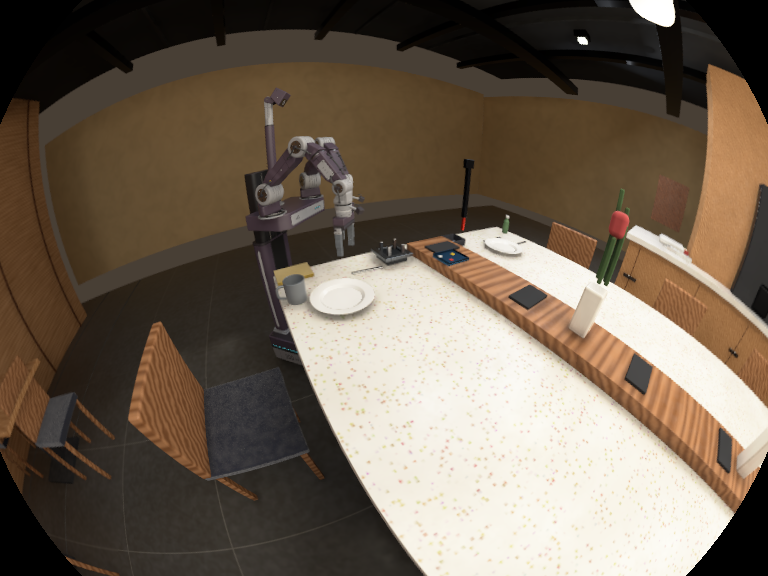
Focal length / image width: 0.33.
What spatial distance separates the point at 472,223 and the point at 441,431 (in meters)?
4.712

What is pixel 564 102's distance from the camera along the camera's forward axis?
3956mm

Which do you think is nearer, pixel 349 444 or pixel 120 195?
pixel 349 444

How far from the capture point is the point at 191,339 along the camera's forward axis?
1.822m

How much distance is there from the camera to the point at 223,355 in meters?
1.707

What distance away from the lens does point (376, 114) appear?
16.246ft

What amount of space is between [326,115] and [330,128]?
1.053 ft

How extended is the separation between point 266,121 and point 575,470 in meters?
1.798

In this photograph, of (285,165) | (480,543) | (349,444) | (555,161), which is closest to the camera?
(480,543)

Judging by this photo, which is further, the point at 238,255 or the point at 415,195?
the point at 415,195

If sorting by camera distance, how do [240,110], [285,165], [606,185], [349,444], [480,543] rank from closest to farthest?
[480,543], [349,444], [285,165], [240,110], [606,185]

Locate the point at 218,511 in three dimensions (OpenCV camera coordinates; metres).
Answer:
(-0.857, 1.158, 0.723)

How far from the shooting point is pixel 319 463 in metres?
1.083

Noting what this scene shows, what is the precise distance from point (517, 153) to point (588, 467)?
780.5 centimetres

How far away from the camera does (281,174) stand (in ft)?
3.067

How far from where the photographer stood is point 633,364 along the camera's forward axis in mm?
524

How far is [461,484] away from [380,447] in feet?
0.661

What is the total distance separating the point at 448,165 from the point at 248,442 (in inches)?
300.79

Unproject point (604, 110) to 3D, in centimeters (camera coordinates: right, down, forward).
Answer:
(514.3, -414.0, 315.4)

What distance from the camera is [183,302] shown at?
7.598 ft

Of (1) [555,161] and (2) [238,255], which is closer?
(2) [238,255]

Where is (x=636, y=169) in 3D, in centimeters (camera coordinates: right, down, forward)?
(562.5, -264.0, 309.5)

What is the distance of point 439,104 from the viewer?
216.90 inches
